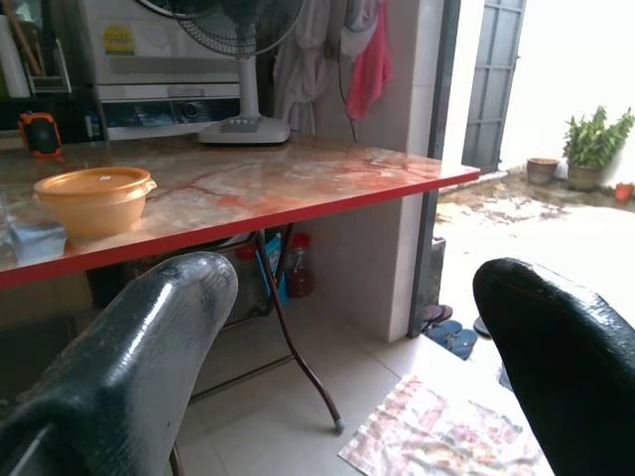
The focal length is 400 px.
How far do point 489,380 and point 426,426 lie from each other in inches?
11.93

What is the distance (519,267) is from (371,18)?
1.17 meters

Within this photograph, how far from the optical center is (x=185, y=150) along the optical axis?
39.25 inches

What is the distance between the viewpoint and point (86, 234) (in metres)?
0.47

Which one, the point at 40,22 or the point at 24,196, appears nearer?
the point at 24,196

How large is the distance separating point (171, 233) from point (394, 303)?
0.99 m

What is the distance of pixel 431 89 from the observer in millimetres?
1123

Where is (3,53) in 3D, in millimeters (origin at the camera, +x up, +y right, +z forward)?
(561, -970, 1231)

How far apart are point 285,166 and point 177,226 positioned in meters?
0.36

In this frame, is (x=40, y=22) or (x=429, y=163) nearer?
(x=429, y=163)

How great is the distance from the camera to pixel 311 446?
1038mm

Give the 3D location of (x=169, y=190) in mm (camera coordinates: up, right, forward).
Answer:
(73, -247, 661)

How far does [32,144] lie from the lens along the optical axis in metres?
0.92

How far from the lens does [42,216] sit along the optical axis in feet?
1.82

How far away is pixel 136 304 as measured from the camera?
6.6 cm

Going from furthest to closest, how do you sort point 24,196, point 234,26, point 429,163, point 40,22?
point 40,22 → point 234,26 → point 429,163 → point 24,196

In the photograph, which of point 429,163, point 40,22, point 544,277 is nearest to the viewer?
point 544,277

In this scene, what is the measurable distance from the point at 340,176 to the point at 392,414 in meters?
0.75

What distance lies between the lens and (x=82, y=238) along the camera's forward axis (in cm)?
47.6

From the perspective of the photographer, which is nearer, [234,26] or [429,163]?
[429,163]

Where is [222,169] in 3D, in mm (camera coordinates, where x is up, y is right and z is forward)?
(134, -195, 812)

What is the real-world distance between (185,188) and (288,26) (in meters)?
0.57

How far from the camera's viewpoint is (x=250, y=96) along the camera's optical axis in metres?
1.14
